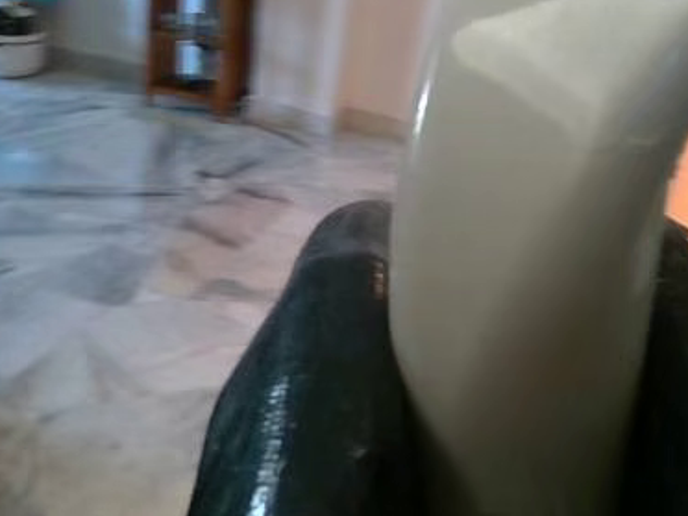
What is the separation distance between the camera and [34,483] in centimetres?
109.6

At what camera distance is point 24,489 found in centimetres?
108.7

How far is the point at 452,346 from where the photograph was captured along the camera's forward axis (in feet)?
0.193

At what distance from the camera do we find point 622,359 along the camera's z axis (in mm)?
57

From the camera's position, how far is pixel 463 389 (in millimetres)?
59

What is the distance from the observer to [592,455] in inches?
2.38

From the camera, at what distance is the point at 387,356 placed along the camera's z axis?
2.51 inches

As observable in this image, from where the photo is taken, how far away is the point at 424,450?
6.4cm

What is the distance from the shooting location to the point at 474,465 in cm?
6.2
